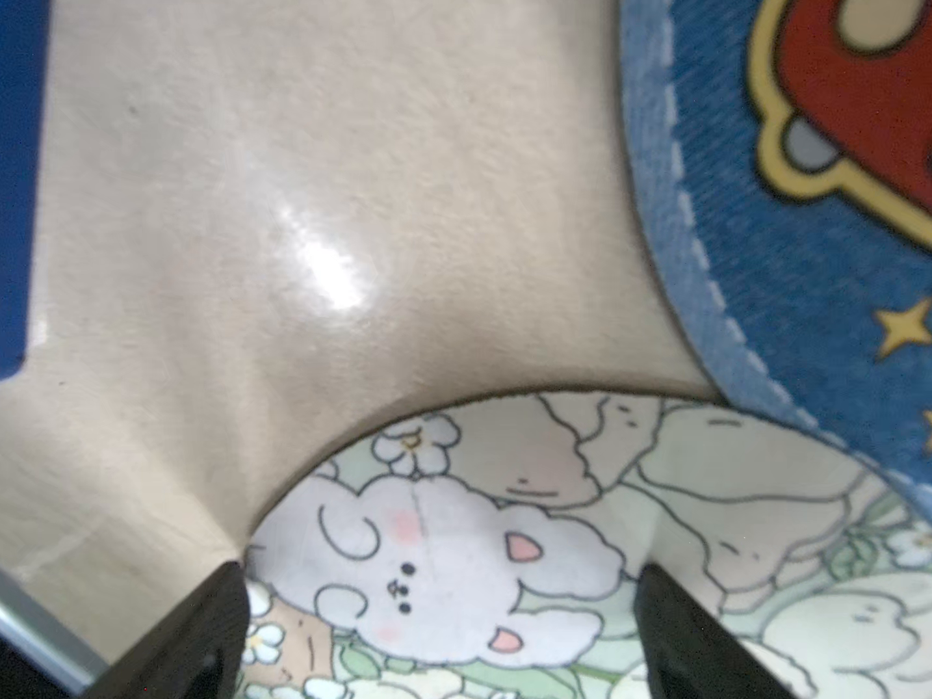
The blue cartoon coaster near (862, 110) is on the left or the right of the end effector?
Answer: right
